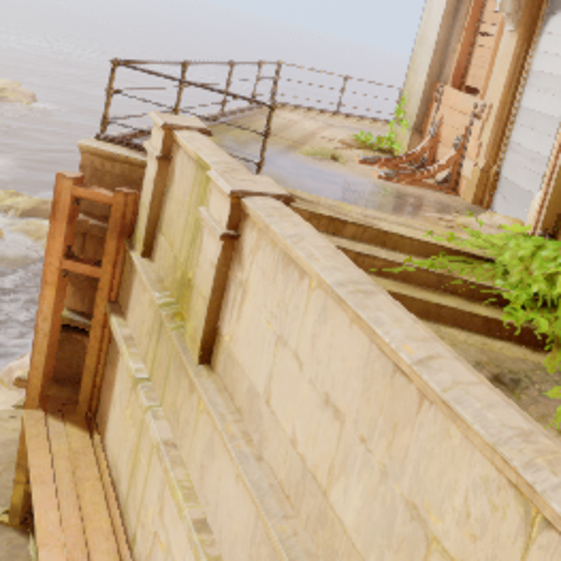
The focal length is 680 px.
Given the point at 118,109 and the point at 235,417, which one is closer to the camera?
the point at 235,417

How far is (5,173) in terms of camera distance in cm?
3735

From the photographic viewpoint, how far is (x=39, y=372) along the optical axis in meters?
9.38

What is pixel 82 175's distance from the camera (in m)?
8.64

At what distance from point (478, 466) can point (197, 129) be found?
560 cm

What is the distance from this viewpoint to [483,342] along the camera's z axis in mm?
6695

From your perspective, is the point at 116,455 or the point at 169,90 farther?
the point at 169,90

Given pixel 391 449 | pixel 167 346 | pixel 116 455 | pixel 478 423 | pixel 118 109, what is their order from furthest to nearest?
pixel 118 109 > pixel 116 455 > pixel 167 346 > pixel 391 449 > pixel 478 423

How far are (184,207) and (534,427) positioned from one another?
4.92 meters

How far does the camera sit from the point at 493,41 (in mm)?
10123

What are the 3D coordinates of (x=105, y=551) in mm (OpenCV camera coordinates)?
(-1562, 2548, 7454)

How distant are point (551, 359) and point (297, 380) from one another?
10.3 ft

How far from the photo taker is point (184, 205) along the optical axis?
7.17 meters

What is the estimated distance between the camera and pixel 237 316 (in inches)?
221

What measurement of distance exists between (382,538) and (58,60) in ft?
276

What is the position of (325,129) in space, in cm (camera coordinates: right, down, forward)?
(101, -327, 1444)

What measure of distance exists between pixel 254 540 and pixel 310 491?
2.21ft

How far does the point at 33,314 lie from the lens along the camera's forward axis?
2408cm

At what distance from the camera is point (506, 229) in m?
8.23

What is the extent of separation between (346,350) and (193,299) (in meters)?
2.57

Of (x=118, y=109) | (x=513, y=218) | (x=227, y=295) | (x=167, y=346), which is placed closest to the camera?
(x=227, y=295)

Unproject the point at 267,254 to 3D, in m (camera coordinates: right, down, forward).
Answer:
(-0.05, -0.21, 5.13)

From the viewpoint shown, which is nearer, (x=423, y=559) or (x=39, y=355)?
(x=423, y=559)
